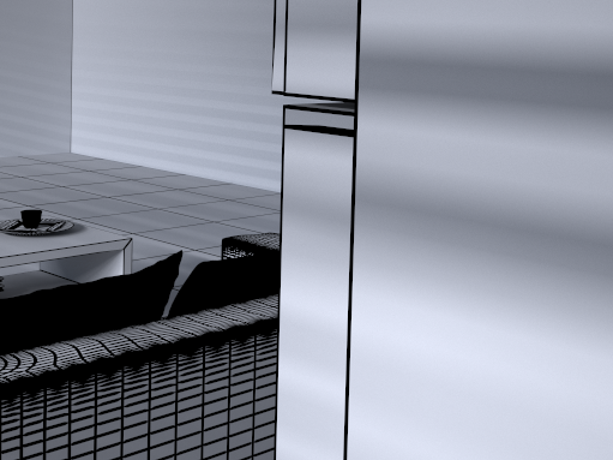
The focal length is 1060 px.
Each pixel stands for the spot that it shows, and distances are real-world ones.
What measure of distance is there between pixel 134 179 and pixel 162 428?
629 cm

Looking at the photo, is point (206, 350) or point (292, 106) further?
point (206, 350)

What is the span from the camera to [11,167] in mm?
9146

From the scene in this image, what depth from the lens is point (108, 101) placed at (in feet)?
31.7

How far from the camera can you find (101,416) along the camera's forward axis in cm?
235

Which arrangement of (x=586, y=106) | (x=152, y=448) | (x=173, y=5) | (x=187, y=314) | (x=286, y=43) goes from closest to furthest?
(x=586, y=106) < (x=286, y=43) < (x=152, y=448) < (x=187, y=314) < (x=173, y=5)

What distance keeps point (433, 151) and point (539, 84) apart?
0.31 ft

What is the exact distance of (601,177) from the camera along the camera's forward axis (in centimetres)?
60

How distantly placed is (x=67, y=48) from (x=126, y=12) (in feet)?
3.11

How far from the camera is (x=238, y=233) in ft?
21.4

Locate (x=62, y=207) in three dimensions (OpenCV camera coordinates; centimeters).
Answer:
(-162, -17, 733)

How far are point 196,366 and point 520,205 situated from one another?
1.93m

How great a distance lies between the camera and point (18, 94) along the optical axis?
32.0 feet

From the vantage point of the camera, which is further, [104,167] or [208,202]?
[104,167]

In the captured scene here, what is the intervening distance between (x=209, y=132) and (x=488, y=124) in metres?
8.09

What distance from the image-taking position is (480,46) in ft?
2.13

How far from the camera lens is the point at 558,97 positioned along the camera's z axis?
61cm

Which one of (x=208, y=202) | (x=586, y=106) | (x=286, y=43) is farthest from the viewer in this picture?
(x=208, y=202)

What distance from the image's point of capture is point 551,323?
0.64 meters

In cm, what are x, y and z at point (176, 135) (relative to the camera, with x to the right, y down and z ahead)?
(-108, -80, 898)

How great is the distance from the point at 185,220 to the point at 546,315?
20.8 feet

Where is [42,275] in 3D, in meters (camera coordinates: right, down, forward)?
(-1.14, 0.19, 4.80)

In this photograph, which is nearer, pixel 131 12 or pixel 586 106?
pixel 586 106
